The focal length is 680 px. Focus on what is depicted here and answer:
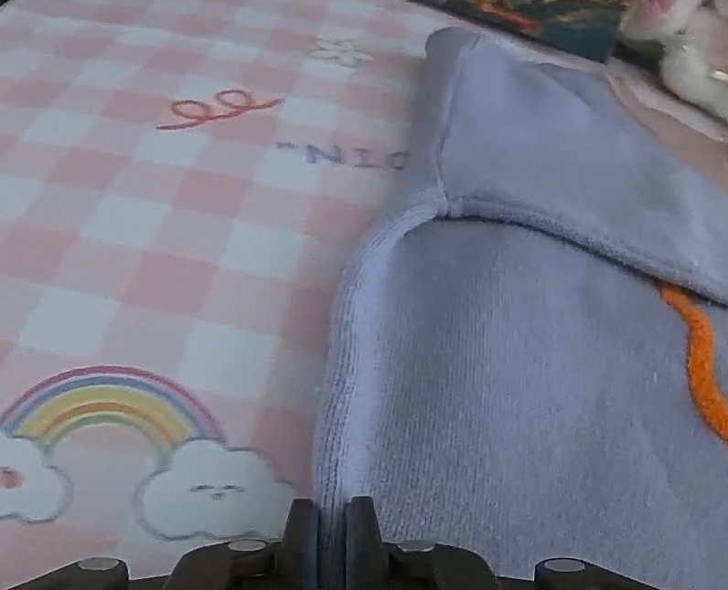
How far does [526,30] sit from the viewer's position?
443mm

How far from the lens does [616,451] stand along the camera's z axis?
18.8 centimetres

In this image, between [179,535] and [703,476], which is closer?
[179,535]

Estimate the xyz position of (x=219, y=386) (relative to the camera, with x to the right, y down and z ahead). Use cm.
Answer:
(-4.2, 2.7, 19.5)

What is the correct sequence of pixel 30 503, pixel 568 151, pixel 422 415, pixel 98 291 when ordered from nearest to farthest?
pixel 30 503
pixel 422 415
pixel 98 291
pixel 568 151

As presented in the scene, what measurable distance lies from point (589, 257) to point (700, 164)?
0.164 metres

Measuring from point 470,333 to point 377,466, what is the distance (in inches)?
2.15

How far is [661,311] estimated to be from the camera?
0.796 feet

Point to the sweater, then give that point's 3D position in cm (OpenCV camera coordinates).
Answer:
(566, 433), at (5.9, 3.9, 18.8)

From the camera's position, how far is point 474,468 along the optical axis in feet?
0.569

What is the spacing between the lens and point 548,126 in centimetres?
31.5

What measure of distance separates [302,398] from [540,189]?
138mm

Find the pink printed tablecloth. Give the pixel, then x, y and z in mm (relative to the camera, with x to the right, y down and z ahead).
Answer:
(16, 230), at (-124, -25, 222)

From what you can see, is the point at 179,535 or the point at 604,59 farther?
the point at 604,59

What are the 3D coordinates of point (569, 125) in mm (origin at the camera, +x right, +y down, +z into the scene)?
(101, -85, 321)

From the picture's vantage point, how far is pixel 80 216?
9.19 inches

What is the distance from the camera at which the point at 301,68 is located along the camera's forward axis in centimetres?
34.8

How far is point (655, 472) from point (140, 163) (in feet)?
0.721

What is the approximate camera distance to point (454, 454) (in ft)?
0.574
